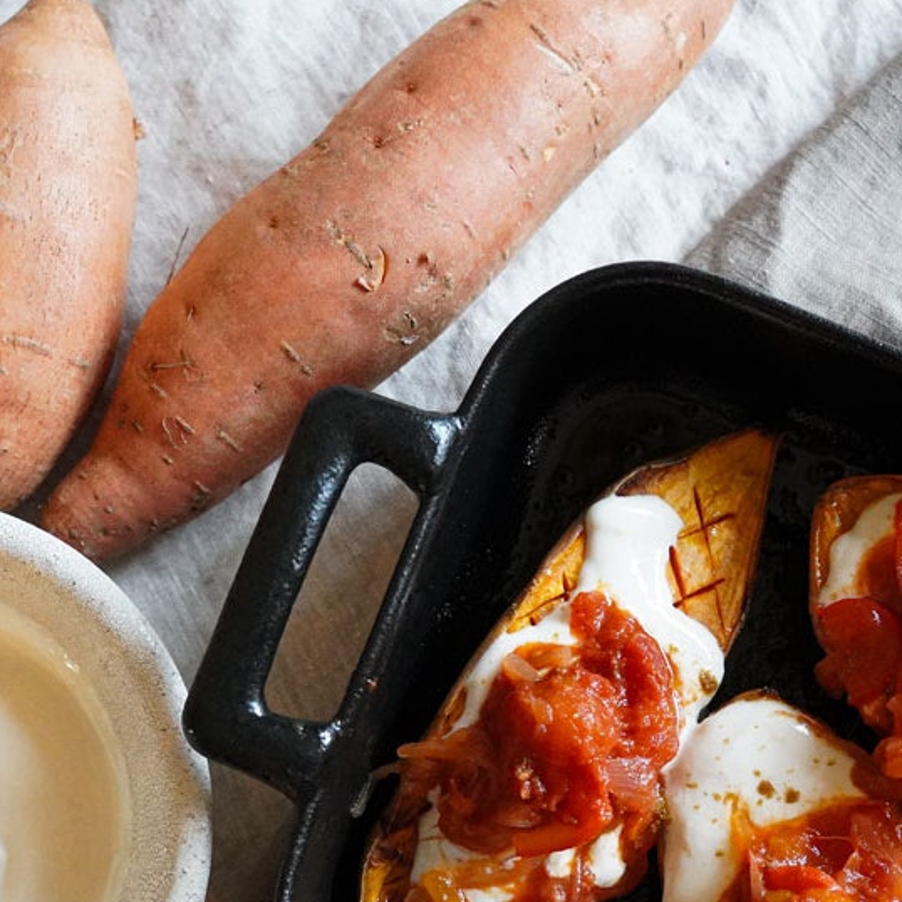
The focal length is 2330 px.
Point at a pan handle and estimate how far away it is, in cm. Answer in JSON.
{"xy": [282, 574], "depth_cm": 51.9}
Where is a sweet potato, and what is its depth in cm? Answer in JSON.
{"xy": [696, 590], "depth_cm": 57.8}
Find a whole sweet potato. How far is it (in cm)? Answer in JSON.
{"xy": [7, 259], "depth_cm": 54.7}
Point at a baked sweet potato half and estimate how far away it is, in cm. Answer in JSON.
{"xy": [567, 721], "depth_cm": 54.0}
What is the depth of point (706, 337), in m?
0.574
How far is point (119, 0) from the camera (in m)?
0.604
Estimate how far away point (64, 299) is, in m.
0.553
